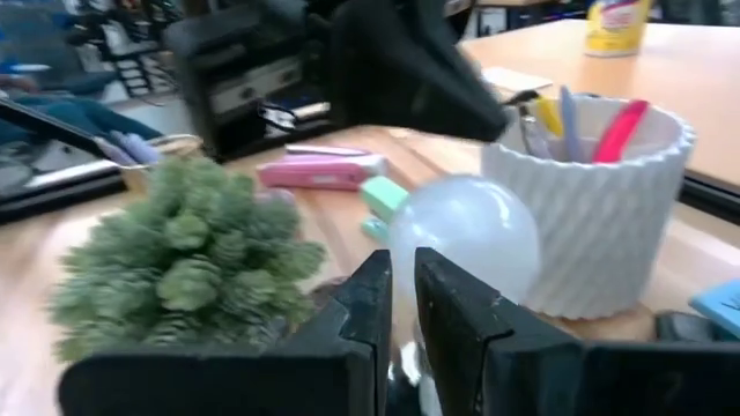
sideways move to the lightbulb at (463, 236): right 2.1 cm
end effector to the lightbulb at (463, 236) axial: 2.3 cm
